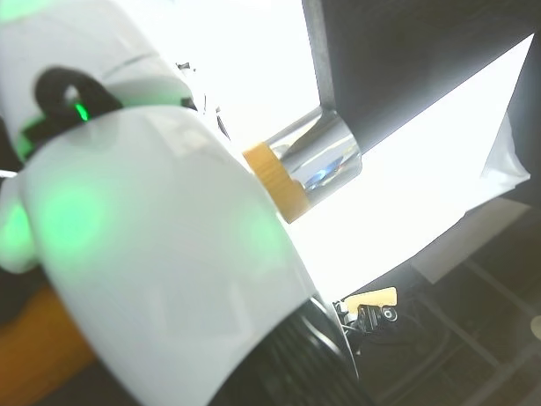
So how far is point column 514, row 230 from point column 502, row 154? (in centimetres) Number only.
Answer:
181.5
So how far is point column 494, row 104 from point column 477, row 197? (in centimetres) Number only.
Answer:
25.9
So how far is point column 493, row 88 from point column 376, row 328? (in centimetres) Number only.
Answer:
41.5
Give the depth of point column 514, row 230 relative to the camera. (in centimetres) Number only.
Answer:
190.2
